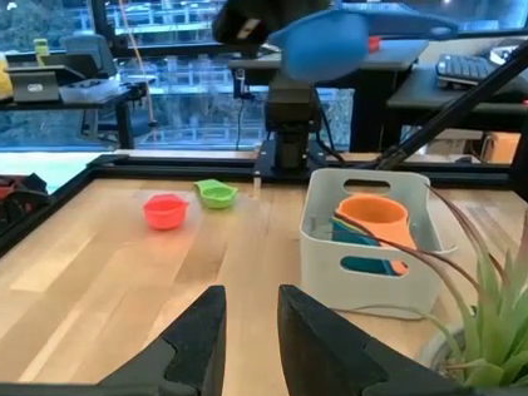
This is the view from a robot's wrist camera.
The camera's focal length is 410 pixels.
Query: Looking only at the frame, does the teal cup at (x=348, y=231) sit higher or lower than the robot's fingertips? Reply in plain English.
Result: The teal cup at (x=348, y=231) is higher in the frame.
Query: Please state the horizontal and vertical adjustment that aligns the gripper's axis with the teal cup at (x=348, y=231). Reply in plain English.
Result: In the gripper's frame, pointing the fingers straight at the teal cup at (x=348, y=231) calls for a shift of 13.6 cm to the right and 9.7 cm down.
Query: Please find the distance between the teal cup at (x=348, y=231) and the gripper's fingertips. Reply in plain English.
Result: The gap from the gripper tips to the teal cup at (x=348, y=231) is around 35.9 cm.
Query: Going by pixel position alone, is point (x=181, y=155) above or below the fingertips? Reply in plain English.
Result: Point (x=181, y=155) appears above the fingertips in the image.
